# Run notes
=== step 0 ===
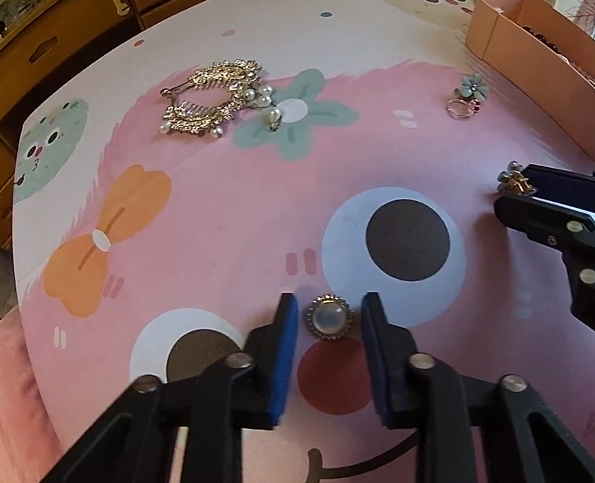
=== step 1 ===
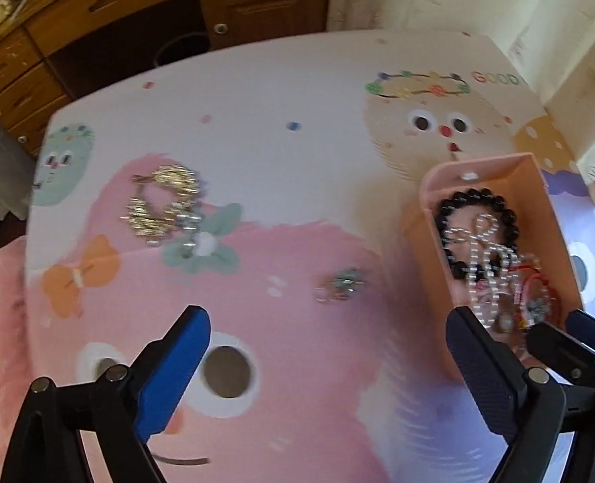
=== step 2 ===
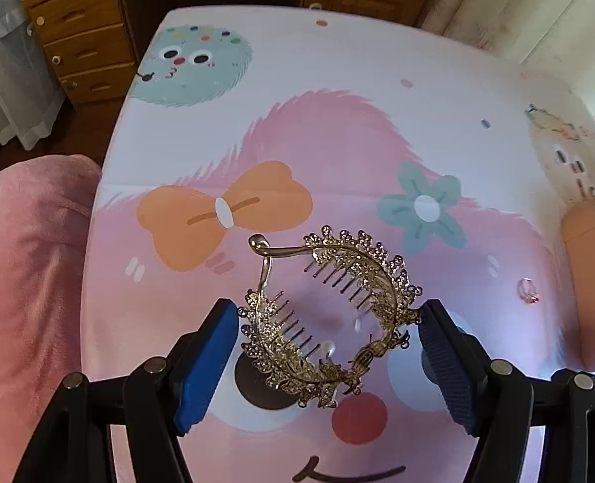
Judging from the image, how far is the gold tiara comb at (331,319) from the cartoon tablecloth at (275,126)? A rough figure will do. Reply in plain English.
It comes to 138 mm.
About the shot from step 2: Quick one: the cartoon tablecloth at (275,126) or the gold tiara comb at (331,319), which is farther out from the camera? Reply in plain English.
The cartoon tablecloth is more distant.
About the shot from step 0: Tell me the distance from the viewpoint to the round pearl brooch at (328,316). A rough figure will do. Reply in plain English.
Its depth is about 126 mm.
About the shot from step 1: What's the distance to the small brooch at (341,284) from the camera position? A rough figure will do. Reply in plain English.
The camera is 232 mm from the small brooch at (341,284).
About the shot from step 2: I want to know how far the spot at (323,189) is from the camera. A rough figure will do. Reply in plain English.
Roughly 201 mm from the viewpoint.
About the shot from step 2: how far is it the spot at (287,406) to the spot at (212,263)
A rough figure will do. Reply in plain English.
~93 mm
